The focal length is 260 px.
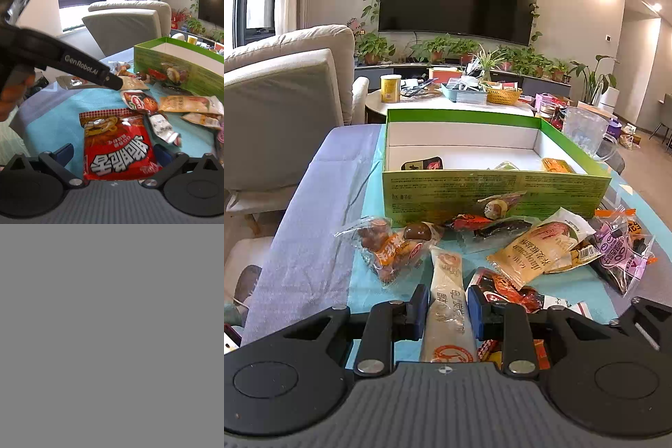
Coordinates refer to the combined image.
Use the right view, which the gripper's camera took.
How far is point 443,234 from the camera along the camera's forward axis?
262mm

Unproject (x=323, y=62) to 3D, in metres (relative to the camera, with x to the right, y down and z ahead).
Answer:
(-0.268, -0.355, 0.436)

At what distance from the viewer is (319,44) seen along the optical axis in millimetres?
471

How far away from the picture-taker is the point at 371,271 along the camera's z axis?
221 mm

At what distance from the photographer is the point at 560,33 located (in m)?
2.15

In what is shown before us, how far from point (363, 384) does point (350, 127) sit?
1.706 feet

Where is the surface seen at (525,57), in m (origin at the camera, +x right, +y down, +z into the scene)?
(0.829, -1.776, 2.248)

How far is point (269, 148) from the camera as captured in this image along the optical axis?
2.001 feet

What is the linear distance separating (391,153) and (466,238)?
219 millimetres

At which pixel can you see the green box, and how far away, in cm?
(494, 189), 25.9 cm

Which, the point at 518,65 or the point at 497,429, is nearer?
the point at 497,429

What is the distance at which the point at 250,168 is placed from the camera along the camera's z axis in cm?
65.7

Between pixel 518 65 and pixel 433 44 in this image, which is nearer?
pixel 433 44

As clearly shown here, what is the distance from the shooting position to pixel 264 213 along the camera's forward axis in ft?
3.13

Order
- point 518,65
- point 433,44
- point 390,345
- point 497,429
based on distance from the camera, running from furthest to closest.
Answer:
point 518,65 → point 433,44 → point 390,345 → point 497,429

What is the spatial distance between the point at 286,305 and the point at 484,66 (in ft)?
4.63

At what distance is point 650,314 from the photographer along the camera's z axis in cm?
13.4

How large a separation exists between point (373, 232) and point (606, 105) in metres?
3.47

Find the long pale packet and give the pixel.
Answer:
(447, 303)
